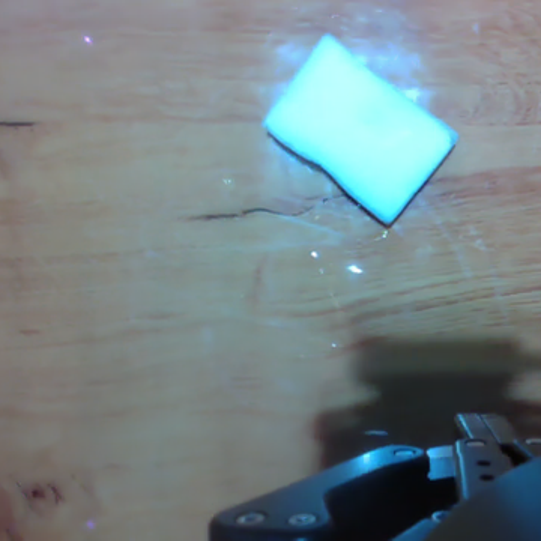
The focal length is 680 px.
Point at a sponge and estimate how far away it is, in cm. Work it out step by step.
Pixel: (343, 117)
Edges: (293, 80), (424, 181)
Size in pixels = √((424 − 293)² + (181 − 80)²) = 165 px
Actual size ≈ 9.4 cm
Distance from the camera = focal length × actual size ÷ size in pixels = 680 × 9.4 ÷ 165 = 38.7 cm
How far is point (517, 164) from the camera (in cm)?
41.9
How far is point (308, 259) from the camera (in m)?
0.423
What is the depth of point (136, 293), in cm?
42.4
